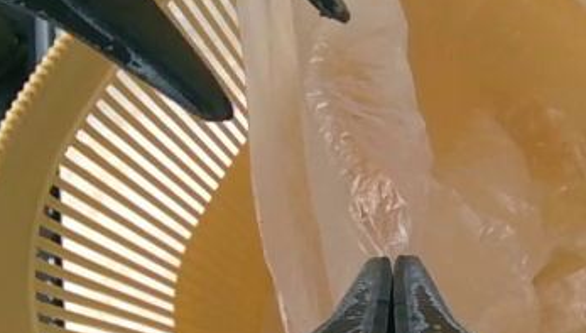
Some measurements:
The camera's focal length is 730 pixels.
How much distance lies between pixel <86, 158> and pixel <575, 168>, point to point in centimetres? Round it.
25 centimetres.
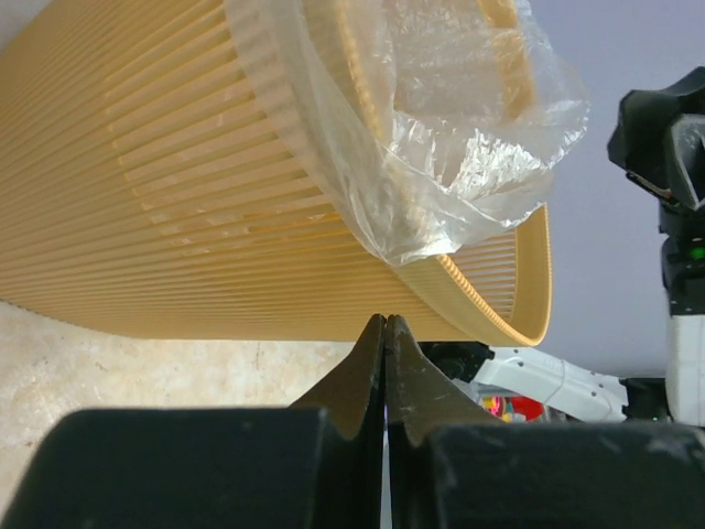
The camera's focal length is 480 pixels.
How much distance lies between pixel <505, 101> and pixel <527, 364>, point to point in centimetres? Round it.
39 centimetres.
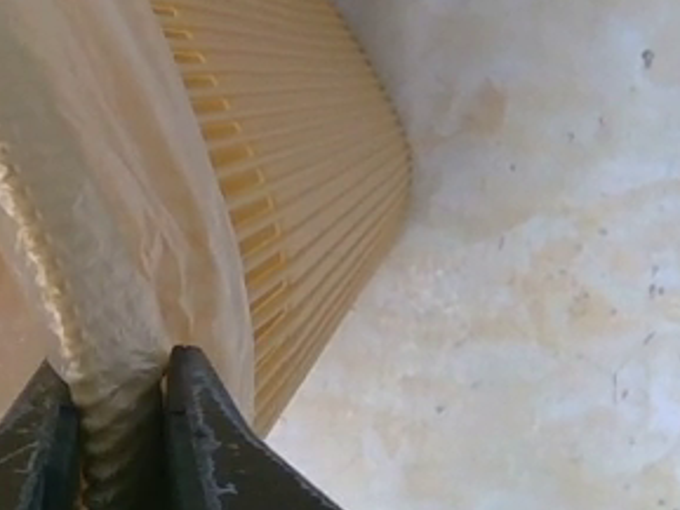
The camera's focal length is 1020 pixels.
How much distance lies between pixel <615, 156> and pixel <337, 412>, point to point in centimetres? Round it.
15 centimetres.
